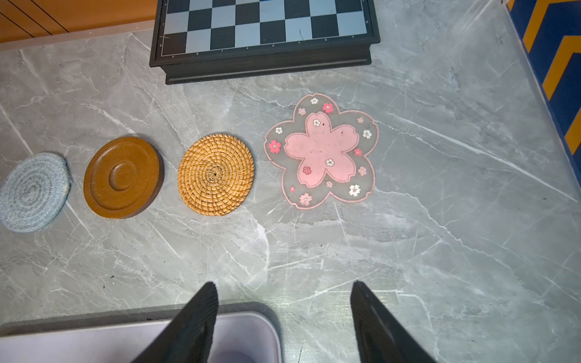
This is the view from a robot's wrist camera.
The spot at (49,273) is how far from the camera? 26.9 cm
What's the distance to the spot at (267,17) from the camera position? 28.8 cm
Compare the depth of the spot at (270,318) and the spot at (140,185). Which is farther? The spot at (140,185)
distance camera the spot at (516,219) 23.8 cm
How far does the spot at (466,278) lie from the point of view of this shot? 22.8 cm
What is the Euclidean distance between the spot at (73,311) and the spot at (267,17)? 44.2 cm
